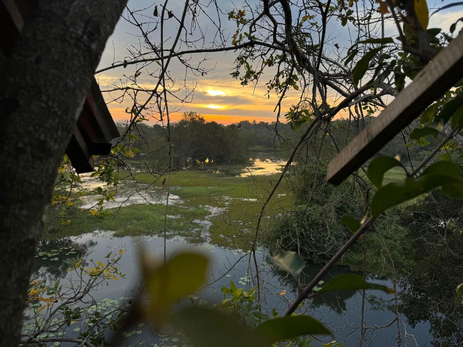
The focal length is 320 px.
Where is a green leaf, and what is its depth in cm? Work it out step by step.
Pixel: (351, 284)
Edge pixels: (324, 285), (392, 289)
Apparent span = √((392 − 324)² + (289 − 285)²) = 68 px
Real span ≈ 9.0 cm
Depth = focal length × real span / apparent span = 320 × 9.0 / 68 = 42.4 cm
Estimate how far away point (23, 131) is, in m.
0.42
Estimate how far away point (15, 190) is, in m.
0.41
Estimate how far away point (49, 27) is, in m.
0.43
